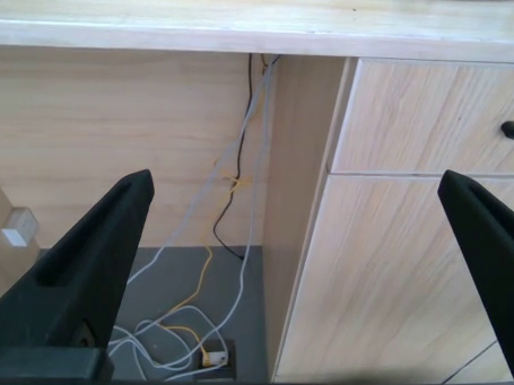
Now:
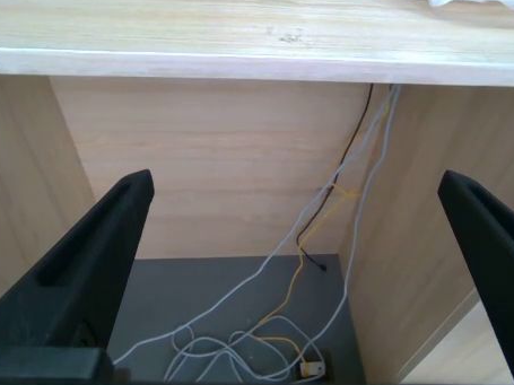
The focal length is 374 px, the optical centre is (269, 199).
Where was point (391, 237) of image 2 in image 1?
[273, 226]
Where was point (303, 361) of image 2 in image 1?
[203, 351]
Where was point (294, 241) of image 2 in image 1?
[208, 231]
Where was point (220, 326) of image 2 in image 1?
[127, 316]
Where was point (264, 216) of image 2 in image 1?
[176, 205]
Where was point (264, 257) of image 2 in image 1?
[185, 248]
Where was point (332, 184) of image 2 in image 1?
[236, 174]
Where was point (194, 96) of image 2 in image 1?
[73, 82]
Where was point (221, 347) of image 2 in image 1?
[125, 335]
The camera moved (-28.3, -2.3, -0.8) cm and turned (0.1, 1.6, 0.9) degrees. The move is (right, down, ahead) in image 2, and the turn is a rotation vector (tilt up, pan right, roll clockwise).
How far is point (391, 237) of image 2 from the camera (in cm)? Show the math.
Same point in image 1: (273, 226)
Lens distortion: small
With the camera's turn undone = (273, 226) rotated by (-0.1, -1.6, -0.9) degrees = (263, 227)
Parallax in x = 263 - 391 = -128 px
Pixels from centre = 263 - 269 = -6 px
Depth = (focal length · move right - pixels from centre · move ahead) / parallax = (374 · (-28.3) - (-6) · (-0.8)) / (-128) = (-10584.2 - 4.8) / (-128) = -10589 / (-128) = 82.7 cm
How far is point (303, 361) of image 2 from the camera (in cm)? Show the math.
Same point in image 1: (203, 351)
Lens distortion: small
With the camera's turn undone = (203, 351) rotated by (-0.1, -1.6, -0.9) degrees = (195, 354)
Parallax in x = 195 - 303 = -108 px
Pixels from centre = 195 - 269 = -74 px
Depth = (focal length · move right - pixels from centre · move ahead) / parallax = (374 · (-28.3) - (-74) · (-0.8)) / (-108) = (-10584.2 - 59.2) / (-108) = -10643.4 / (-108) = 98.5 cm
